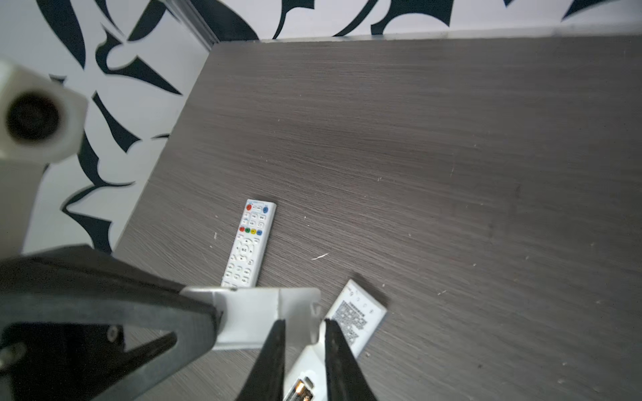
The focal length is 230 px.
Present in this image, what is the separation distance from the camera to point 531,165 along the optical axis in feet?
0.785

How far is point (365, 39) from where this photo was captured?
0.386m

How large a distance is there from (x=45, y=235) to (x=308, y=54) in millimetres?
602

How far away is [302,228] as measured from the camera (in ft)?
1.052

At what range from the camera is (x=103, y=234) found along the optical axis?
513mm

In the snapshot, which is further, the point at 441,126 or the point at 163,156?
the point at 163,156

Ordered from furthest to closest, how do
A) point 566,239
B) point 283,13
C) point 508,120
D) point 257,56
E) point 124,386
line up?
point 257,56, point 283,13, point 508,120, point 566,239, point 124,386

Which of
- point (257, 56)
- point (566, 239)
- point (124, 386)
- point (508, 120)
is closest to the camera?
point (124, 386)

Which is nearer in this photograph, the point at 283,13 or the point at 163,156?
the point at 283,13

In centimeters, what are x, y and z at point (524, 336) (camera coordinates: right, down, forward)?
(19.9, 11.4, 20.5)

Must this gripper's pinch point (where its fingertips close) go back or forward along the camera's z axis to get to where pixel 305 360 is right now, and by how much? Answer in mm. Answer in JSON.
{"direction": "forward", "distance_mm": 160}

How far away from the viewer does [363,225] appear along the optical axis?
28.9 centimetres

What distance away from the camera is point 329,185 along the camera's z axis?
0.323 m

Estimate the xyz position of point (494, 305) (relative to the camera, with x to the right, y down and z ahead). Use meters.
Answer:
(0.183, 0.094, 0.219)

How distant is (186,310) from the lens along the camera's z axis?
0.088 meters

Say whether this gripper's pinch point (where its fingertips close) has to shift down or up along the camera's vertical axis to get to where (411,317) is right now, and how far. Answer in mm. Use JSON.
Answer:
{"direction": "down", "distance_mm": 65}

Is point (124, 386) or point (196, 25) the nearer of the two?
point (124, 386)

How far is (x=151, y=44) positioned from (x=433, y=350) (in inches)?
28.16

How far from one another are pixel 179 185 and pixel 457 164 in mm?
469

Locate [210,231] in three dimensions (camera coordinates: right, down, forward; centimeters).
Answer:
(-16.4, 4.5, 38.4)

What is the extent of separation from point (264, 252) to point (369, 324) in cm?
16.8

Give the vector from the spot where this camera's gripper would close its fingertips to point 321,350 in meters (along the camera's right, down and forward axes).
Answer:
(0.017, 0.103, 0.155)

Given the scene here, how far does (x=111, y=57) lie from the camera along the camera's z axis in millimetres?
447

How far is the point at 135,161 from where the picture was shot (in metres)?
0.528

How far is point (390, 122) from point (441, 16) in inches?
6.84

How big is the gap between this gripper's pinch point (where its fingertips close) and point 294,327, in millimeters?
4

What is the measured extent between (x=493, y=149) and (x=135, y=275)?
0.341 metres
